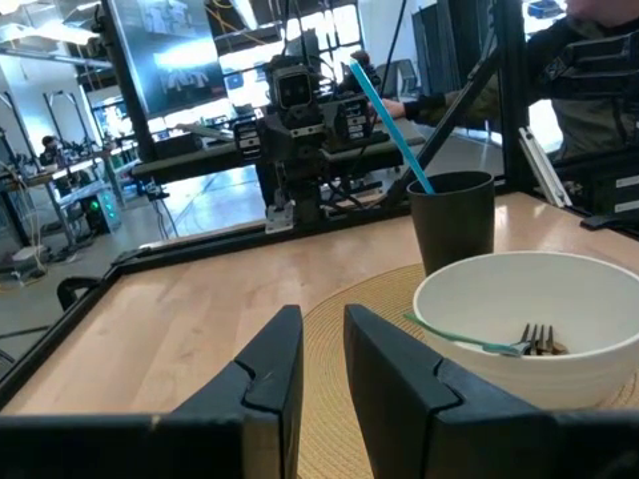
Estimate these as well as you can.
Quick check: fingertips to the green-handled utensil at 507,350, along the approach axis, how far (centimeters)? 13 cm
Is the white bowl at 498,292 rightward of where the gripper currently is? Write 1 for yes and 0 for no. 1
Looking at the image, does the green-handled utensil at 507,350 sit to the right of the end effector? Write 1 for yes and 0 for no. 1
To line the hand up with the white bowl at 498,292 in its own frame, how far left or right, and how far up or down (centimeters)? right by 18 cm, down by 11 cm
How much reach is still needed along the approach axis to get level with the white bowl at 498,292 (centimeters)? 24 cm
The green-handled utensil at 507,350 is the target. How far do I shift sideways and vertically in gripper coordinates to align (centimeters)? right by 13 cm, down by 10 cm
